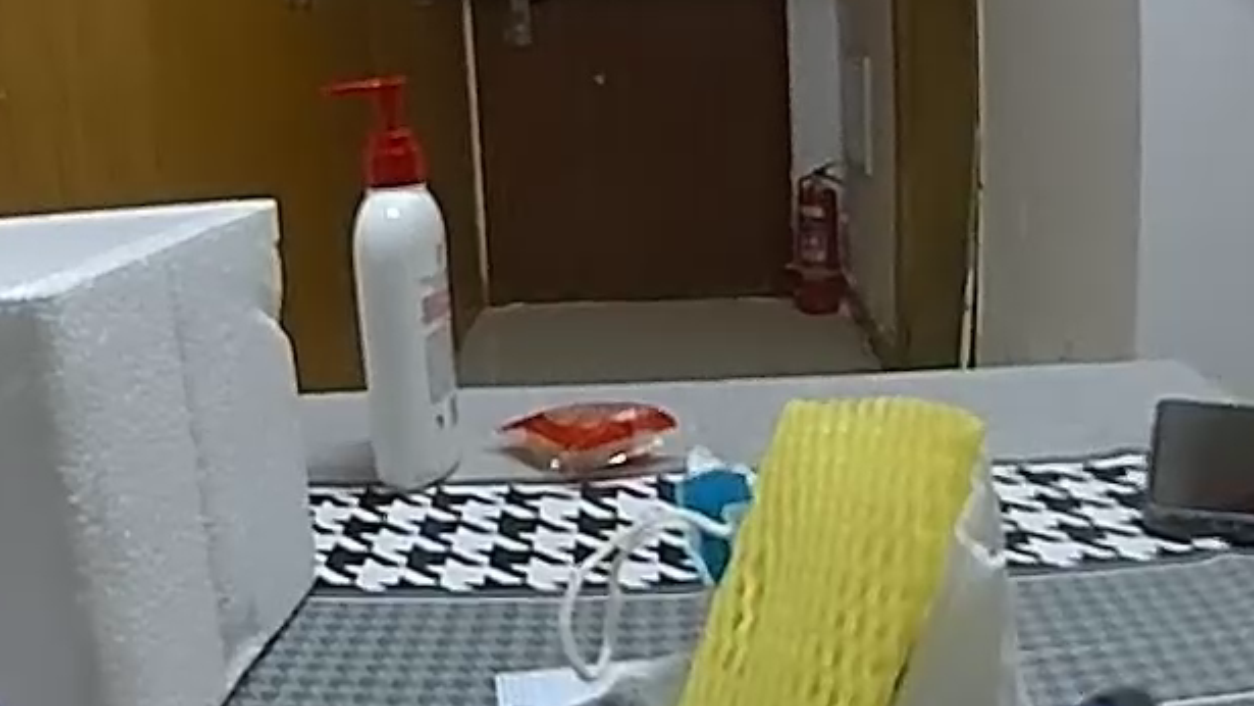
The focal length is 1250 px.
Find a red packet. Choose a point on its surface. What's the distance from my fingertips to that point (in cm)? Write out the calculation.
Where the fingertips would meet: pixel (540, 679), depth ≈ 12.9 cm
Red packet: pixel (588, 433), depth ≈ 61.9 cm
Ahead = object depth - fingertip depth = 61.9 - 12.9 = 49.0 cm
Right of the fingertips ≈ 2.8 cm
Down from the fingertips ≈ 1.2 cm
Distance = √(ahead² + right² + down²) = √(49.0² + 2.8² + 1.2²) = 49.1 cm
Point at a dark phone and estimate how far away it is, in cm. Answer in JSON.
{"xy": [1224, 468], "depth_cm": 52.7}
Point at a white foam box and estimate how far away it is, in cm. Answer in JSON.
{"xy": [9, 484], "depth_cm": 33.0}
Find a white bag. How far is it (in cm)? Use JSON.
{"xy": [969, 660], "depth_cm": 31.8}
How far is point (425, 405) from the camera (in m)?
0.61
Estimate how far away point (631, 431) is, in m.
0.62
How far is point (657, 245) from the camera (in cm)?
418.7
